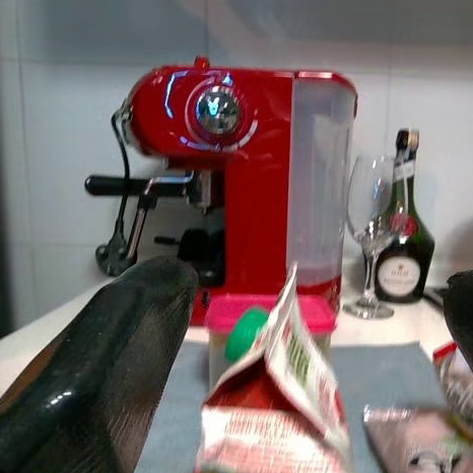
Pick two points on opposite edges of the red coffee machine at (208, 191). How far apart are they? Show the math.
Physical size ≈ 32.0 cm
Edges: (86, 181), (345, 203)
Size in the image = sqrt((345 - 86)^2 + (203 - 181)^2) = 260 px
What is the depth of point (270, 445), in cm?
15.8
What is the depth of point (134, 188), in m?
0.508
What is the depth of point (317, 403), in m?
0.167
